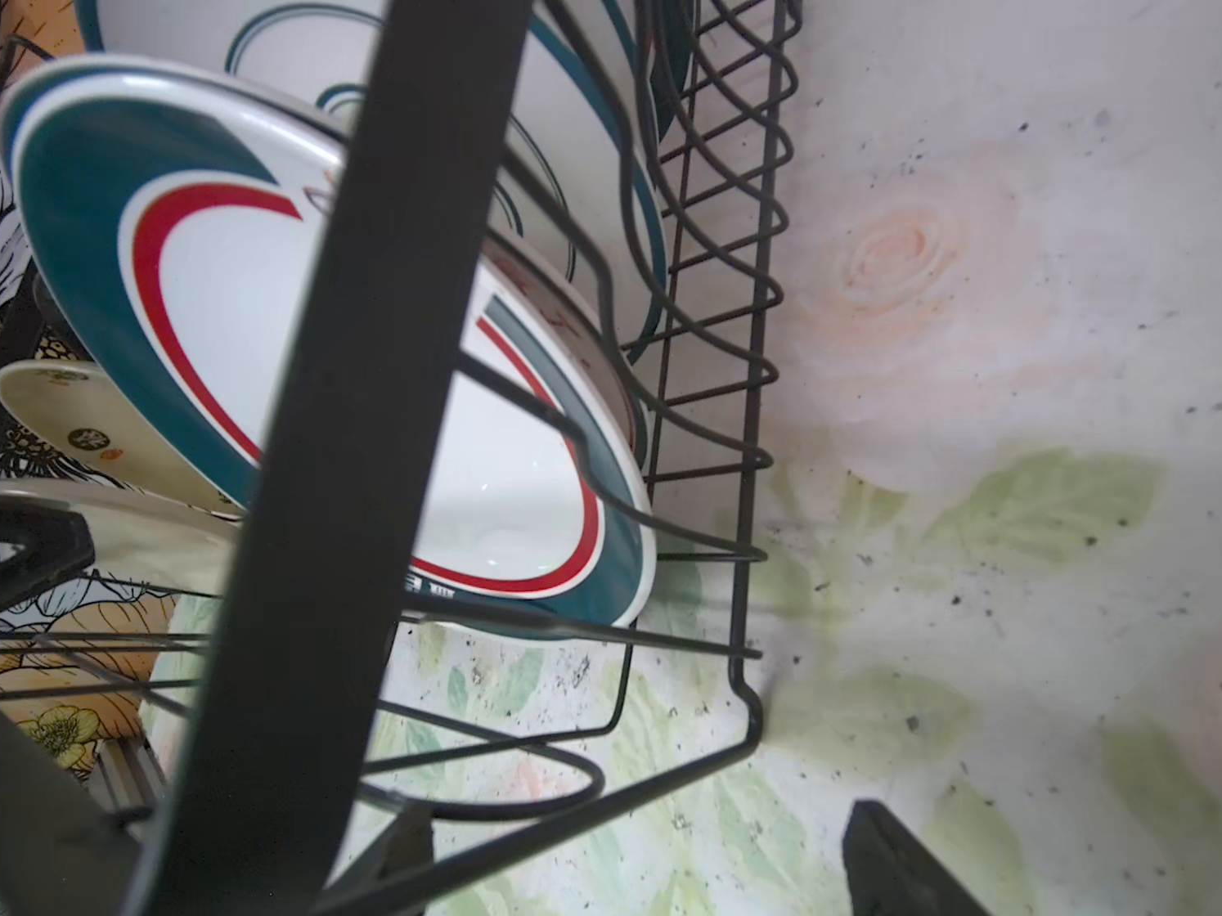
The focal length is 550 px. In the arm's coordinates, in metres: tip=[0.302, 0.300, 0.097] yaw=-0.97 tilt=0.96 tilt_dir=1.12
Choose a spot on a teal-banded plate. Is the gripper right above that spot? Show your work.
Teal-banded plate: pixel (298, 49)
Where the gripper would land: (805, 784)
Offset right in the image ~ -0.088 m
Offset up in the image ~ 0.199 m
Image right, in the arm's axes = (cos(yaw), sin(yaw)) = (cos(-0.97), sin(-0.97)) = (0.565, -0.825)
Image up, in the arm's axes = (-sin(yaw), cos(yaw)) = (0.825, 0.565)
Move = offset right * image right + offset up * image up = -0.088 * (0.565, -0.825) + 0.199 * (0.825, 0.565) = (0.114, 0.185) m
Target = tip + move = (0.302, 0.300) + (0.114, 0.185) = (0.416, 0.485) m
Distance to move = sqrt(0.114**2 + 0.185**2) = 0.217 m
Lined up (within 0.02 m)? 0.217 >= 0.02, so no
